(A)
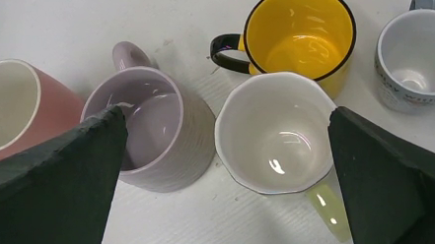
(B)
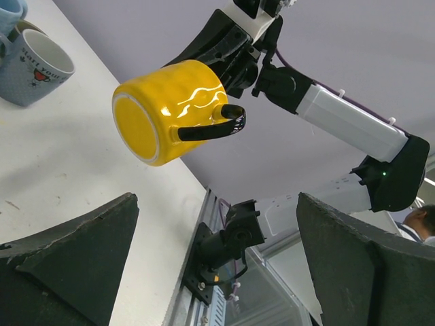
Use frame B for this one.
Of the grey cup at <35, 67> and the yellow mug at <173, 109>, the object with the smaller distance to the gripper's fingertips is the yellow mug.
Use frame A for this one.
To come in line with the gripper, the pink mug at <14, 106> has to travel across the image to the right.
